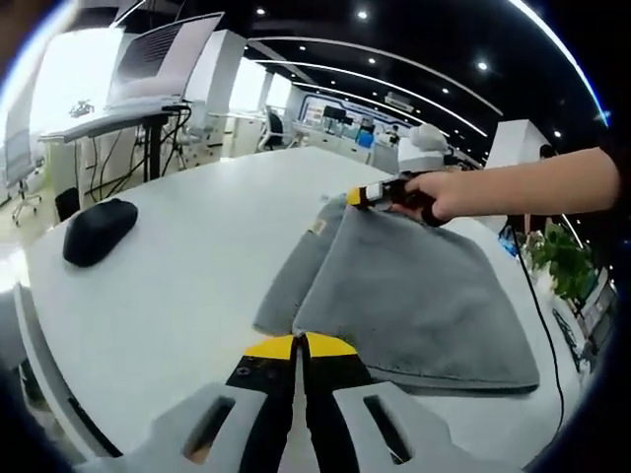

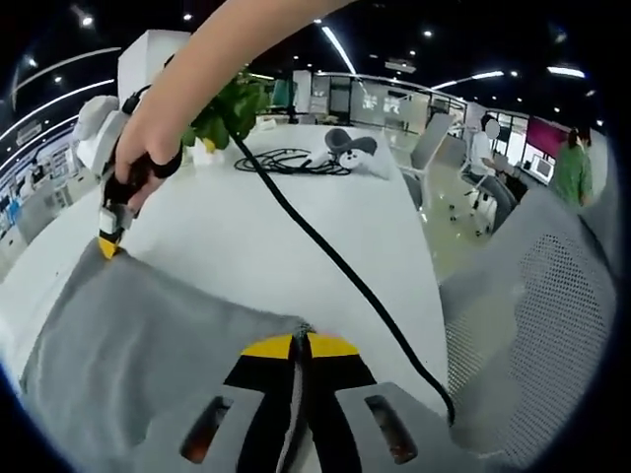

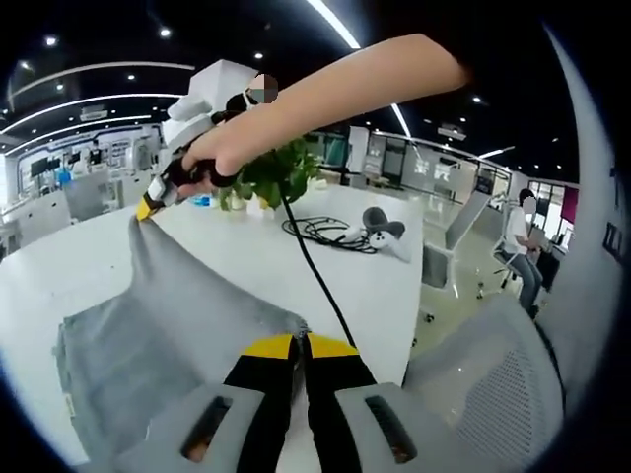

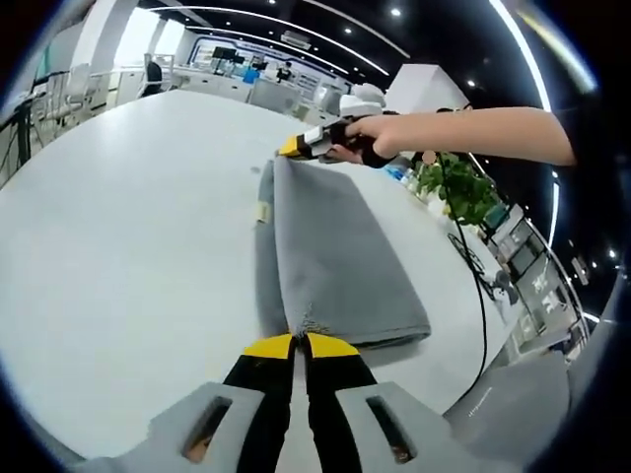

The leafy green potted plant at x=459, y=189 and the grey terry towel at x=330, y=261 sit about 71 cm from each other.
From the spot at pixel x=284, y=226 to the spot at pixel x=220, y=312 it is 11 cm.
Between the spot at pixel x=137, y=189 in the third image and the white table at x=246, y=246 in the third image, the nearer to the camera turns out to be the white table at x=246, y=246 in the third image.
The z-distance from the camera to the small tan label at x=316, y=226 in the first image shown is 27 cm.
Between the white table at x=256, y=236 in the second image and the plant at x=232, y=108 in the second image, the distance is 39 cm.
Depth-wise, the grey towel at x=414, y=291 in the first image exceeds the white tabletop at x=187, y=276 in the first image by 5 cm.
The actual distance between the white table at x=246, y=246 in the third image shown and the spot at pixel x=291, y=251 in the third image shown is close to 12 cm.
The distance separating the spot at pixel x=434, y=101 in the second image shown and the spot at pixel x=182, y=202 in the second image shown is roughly 668 cm.
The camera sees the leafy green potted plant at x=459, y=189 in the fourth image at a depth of 62 cm.
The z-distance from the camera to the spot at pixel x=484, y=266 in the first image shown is 29 cm.
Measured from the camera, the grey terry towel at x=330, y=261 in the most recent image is 21 cm away.
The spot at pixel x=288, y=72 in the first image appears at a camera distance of 477 cm.
